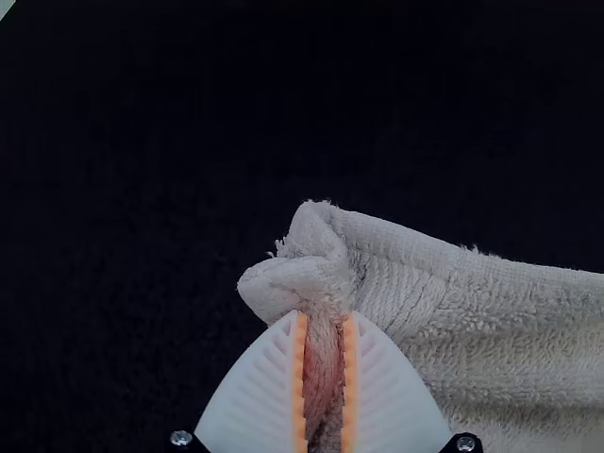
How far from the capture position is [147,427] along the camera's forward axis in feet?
0.66

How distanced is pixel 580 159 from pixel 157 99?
275mm

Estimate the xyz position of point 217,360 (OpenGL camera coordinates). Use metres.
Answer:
(-0.050, -0.056, -0.221)

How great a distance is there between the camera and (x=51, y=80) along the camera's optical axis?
0.30 meters

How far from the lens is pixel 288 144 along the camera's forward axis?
28.5 cm

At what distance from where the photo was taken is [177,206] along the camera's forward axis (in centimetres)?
26.0

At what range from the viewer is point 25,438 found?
0.19 meters

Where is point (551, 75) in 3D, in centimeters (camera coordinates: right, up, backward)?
(17.0, 12.2, -34.6)

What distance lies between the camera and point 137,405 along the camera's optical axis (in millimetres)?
206

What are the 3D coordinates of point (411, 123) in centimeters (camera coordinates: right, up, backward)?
(4.9, 6.7, -30.2)

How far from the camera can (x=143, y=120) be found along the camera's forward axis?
0.29 m

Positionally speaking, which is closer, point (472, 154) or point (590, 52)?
point (472, 154)

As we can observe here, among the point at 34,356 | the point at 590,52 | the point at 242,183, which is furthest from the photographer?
the point at 590,52

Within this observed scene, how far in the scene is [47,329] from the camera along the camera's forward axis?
0.22 meters

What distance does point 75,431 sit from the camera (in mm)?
195

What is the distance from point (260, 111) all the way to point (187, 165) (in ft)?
0.18

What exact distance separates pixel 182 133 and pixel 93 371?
0.14 metres

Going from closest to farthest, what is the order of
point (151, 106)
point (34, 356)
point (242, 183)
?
point (34, 356)
point (242, 183)
point (151, 106)

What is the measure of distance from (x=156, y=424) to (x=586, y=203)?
10.60 inches

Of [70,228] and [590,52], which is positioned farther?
[590,52]

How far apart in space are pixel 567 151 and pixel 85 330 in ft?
1.00

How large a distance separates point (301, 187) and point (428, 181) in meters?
0.07

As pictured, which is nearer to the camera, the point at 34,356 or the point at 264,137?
the point at 34,356
